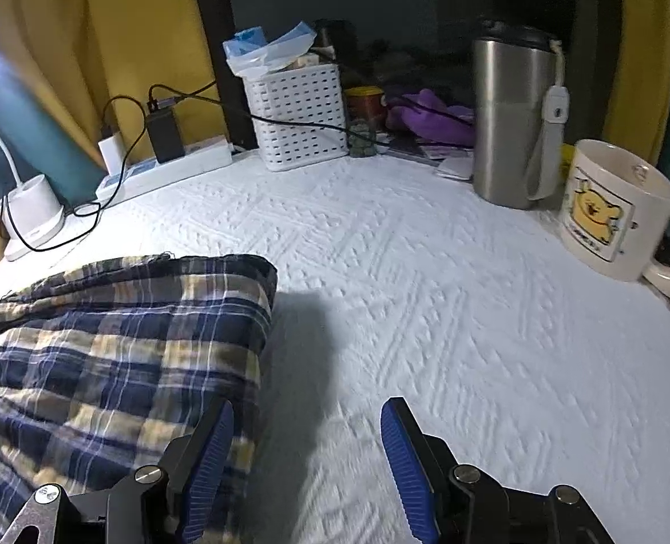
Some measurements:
point (287, 337) camera range = 20.5cm
pixel of the steel tumbler = (515, 120)
the cover at pixel (482, 326) z distance from camera = 19.6cm
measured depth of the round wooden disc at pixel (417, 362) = not in this picture
shallower of point (467, 132) and point (290, 406) = point (290, 406)
